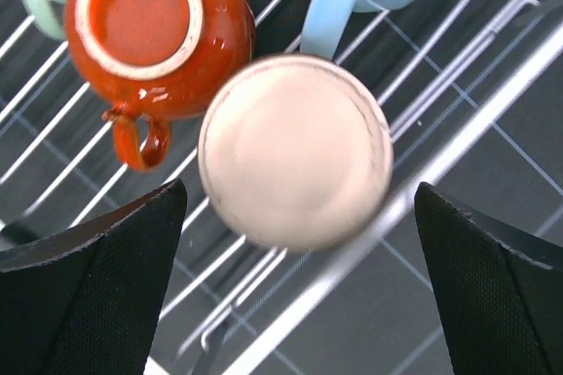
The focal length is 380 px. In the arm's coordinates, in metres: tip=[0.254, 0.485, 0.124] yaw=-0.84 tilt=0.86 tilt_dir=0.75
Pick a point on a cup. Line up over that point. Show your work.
Cup: pixel (297, 153)
Spot straight below the gripper: (299, 191)
Gap right in the image ≈ 0.000 m
Gap up in the image ≈ 0.016 m
Image right, in the arm's axes = (cos(yaw), sin(yaw)) = (cos(-0.84), sin(-0.84)) = (0.667, -0.745)
Image up, in the arm's axes = (-sin(yaw), cos(yaw)) = (0.745, 0.667)
Move = gap right × image right + gap up × image up = 0.000 × (0.667, -0.745) + 0.016 × (0.745, 0.667) = (0.012, 0.011) m
New position = tip + move = (0.254, 0.485) + (0.012, 0.011) = (0.266, 0.496) m
Distance to move = √(0.012² + 0.011²) = 0.016 m
Already lined up (within 0.02 m)? 0.016 < 0.02, so yes
